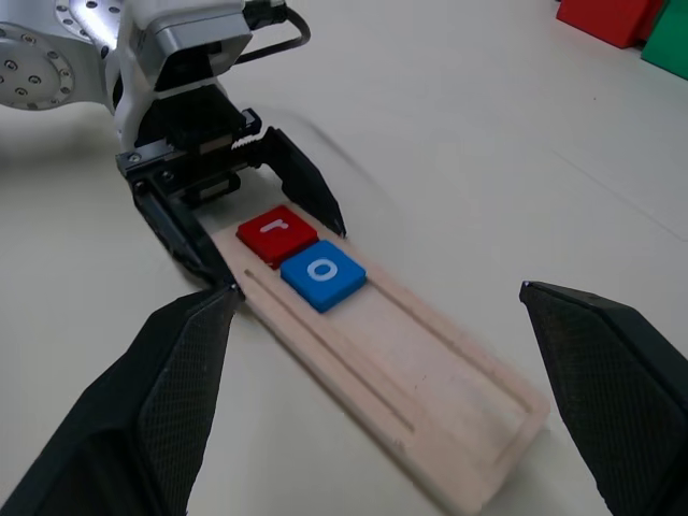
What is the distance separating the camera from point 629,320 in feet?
0.239

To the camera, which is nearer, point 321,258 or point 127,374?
point 127,374

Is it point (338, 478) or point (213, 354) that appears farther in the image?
point (338, 478)

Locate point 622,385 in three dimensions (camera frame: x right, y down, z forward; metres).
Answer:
(0.046, 0.020, 0.068)

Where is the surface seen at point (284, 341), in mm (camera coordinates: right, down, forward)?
(-25, 37, 193)

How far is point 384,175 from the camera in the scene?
28.7 cm

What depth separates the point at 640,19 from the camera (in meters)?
0.485

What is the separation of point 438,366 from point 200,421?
5.06 inches

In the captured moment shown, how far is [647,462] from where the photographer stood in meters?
0.062

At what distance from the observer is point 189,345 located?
2.89 inches

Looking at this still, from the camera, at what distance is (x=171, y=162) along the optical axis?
0.207m

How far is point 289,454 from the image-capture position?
166 millimetres

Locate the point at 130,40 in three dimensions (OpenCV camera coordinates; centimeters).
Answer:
(-8.7, -9.2, 17.5)

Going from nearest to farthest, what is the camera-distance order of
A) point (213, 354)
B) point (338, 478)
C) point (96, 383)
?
point (96, 383)
point (213, 354)
point (338, 478)

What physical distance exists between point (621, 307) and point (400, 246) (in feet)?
0.547

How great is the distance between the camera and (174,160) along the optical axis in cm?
20.7

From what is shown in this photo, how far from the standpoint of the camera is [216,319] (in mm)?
89

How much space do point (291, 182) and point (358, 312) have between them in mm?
87

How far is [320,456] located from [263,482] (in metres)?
0.023

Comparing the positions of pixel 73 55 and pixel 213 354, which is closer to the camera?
pixel 213 354

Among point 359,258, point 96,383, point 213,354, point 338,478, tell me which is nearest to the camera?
point 96,383

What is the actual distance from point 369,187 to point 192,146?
0.379 feet

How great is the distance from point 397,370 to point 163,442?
0.430 ft
